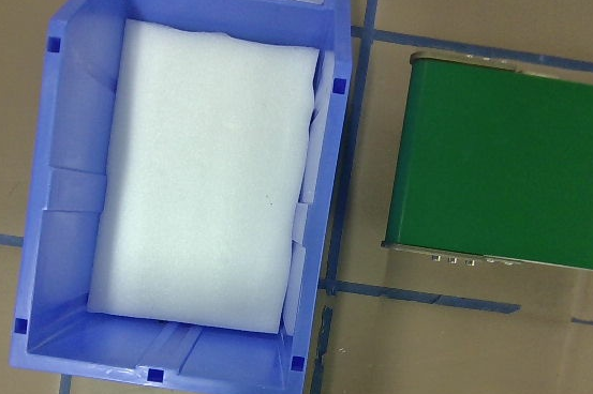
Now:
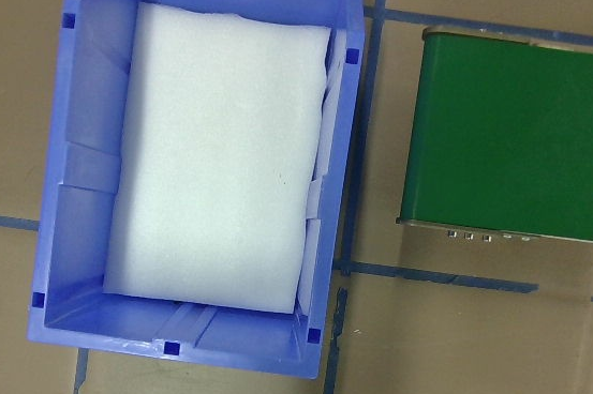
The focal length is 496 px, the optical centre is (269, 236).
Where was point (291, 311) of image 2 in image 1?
[275, 331]
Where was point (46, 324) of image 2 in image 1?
[29, 350]
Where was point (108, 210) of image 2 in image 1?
[93, 229]
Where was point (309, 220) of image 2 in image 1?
[295, 242]
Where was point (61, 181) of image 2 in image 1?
[45, 206]
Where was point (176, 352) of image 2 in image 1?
[159, 379]
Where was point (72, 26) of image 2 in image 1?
[57, 50]
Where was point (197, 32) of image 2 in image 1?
[185, 51]
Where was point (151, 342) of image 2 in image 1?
[135, 368]
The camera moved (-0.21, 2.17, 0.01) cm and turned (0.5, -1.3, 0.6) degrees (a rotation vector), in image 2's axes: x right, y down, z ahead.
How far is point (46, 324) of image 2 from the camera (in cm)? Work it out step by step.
In image 1: (29, 350)
Lens distortion: small
Corrected for the turn = (29, 350) rotated by (-0.5, 1.3, -0.6) degrees = (43, 356)
Parallax in y = 356 − 324 = 32 px
Pixels from centre = 356 − 236 = 120 px
Depth = (focal length × move down − pixels from centre × move ahead) ÷ parallax = (496 × 2.17 − 120 × 0.01) ÷ 32 = (1076.32 − 1.2) ÷ 32 = 1075.12 ÷ 32 = 33.6 cm
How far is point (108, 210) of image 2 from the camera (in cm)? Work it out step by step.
In image 1: (93, 229)
Lens distortion: small
Corrected for the turn = (93, 229) rotated by (-0.5, 1.3, -0.6) degrees = (106, 235)
Parallax in y = 235 − 210 = 25 px
Pixels from centre = 235 − 236 = -1 px
Depth = (focal length × move down − pixels from centre × move ahead) ÷ parallax = (496 × 2.17 − (-1) × 0.01) ÷ 25 = (1076.32 − (-0.01)) ÷ 25 = 1076.33 ÷ 25 = 43.1 cm
